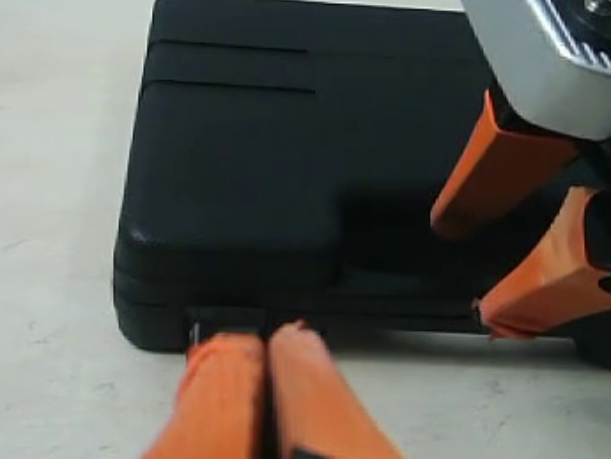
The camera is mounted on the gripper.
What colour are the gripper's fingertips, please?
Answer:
The gripper's fingertips are orange.
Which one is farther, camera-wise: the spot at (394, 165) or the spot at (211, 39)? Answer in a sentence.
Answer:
It would be the spot at (211, 39).
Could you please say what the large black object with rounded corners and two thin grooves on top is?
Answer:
A hard carrying case.
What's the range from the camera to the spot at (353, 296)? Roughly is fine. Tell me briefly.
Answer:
Estimated at 340 millimetres.
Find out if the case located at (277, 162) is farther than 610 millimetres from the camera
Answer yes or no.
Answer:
No.
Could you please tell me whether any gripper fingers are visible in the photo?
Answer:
Yes, they are.
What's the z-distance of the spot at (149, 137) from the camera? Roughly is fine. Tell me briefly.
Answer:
Around 367 millimetres.
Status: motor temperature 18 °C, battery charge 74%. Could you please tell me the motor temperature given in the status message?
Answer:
18 °C
